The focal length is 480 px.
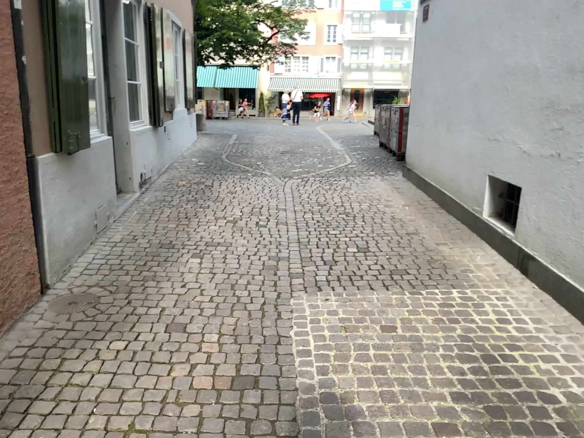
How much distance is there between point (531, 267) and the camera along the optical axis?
136 inches

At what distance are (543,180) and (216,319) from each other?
7.83 ft

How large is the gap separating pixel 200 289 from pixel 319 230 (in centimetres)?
165

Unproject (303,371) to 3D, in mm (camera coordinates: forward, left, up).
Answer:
(2404, -81, -757)

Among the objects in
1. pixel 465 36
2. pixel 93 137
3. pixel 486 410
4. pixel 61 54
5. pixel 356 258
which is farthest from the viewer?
pixel 465 36

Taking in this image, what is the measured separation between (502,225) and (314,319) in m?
2.02

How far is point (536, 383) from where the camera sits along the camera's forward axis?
7.58 feet

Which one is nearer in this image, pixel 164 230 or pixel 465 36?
pixel 164 230

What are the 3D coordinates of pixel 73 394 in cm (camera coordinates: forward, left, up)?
(217, 96, -78)

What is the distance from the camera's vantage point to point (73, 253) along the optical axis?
3.64 meters

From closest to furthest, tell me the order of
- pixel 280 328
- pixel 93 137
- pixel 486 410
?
pixel 486 410
pixel 280 328
pixel 93 137

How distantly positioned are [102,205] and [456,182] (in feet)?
11.3

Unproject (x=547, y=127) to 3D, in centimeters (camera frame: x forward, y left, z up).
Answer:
(329, -177, 62)

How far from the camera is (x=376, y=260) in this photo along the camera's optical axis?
3.87 metres

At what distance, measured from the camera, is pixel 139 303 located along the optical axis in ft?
9.98

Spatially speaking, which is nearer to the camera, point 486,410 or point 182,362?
point 486,410

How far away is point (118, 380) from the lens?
2.28 meters

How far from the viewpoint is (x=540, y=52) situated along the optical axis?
339 cm

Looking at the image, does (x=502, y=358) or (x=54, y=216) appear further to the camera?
(x=54, y=216)

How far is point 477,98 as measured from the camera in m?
4.50

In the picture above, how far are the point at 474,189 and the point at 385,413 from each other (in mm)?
2945

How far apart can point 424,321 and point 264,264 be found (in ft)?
4.44

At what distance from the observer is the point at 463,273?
3.58 m
